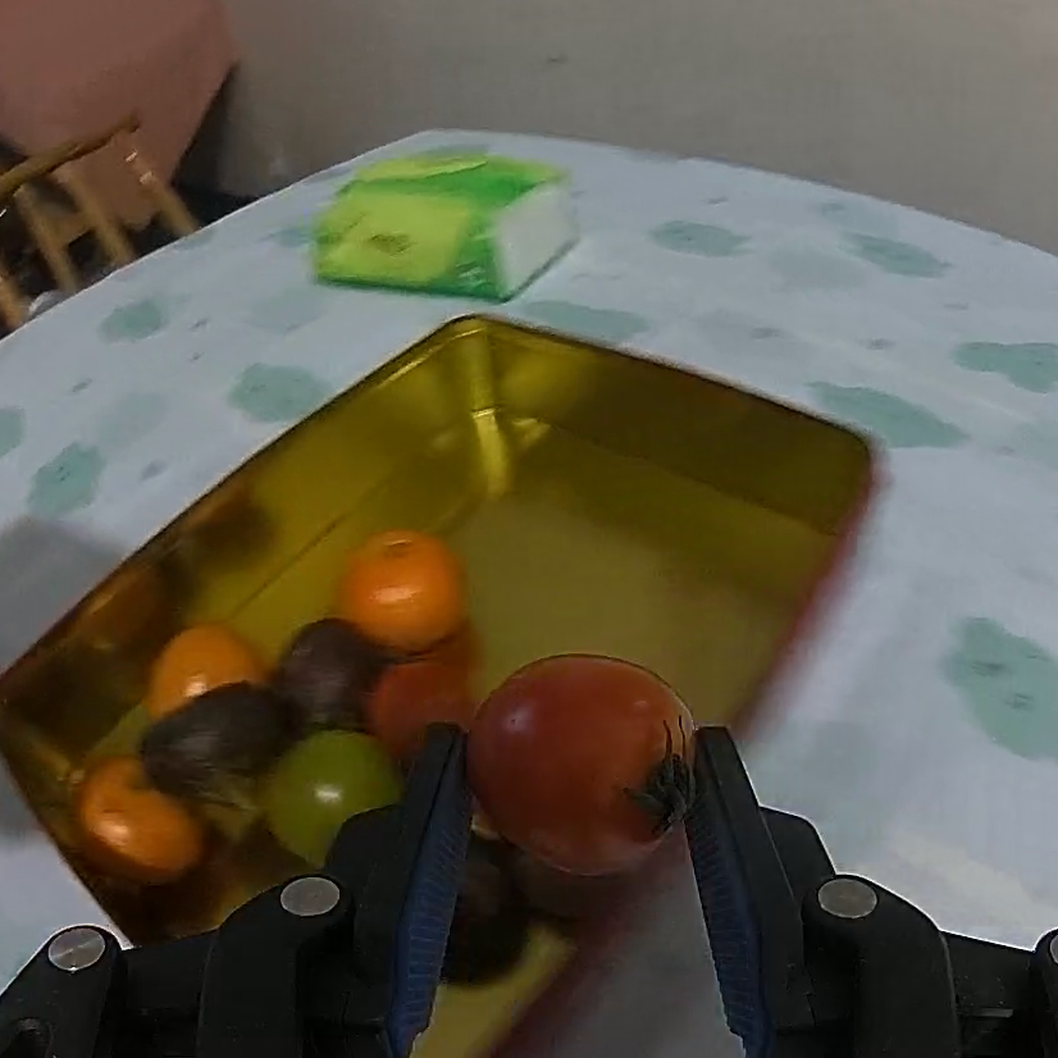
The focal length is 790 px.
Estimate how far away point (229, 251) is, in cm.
52.2
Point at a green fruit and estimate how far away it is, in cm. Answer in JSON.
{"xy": [327, 789], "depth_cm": 17.9}
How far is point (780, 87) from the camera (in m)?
0.925
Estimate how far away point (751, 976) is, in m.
0.072
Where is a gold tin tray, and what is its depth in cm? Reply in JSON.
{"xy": [675, 457], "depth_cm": 29.2}
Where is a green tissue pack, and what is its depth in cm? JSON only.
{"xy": [443, 220], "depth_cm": 38.9}
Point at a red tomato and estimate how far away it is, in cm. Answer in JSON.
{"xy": [580, 762], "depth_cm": 10.3}
